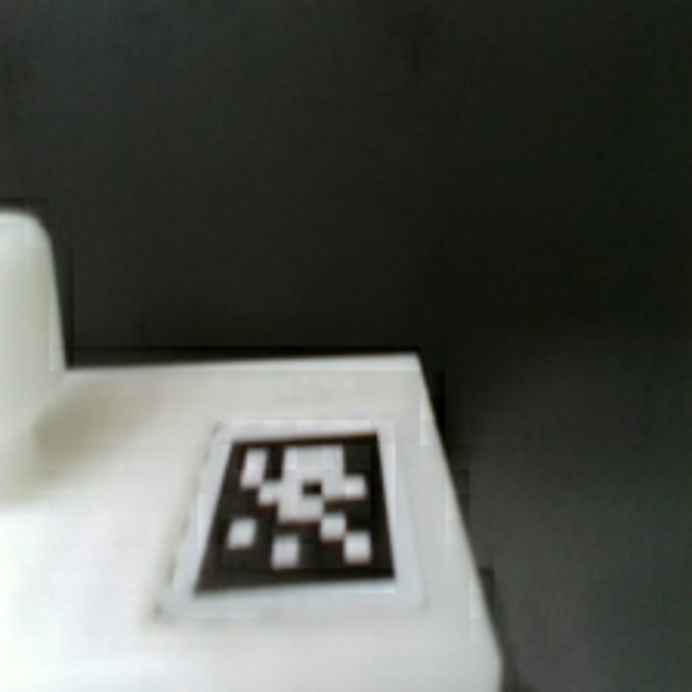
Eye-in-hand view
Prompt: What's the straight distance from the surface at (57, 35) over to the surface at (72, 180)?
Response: 1.3 cm

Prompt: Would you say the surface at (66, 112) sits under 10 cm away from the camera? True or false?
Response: true

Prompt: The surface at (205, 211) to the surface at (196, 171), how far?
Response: 0.4 cm

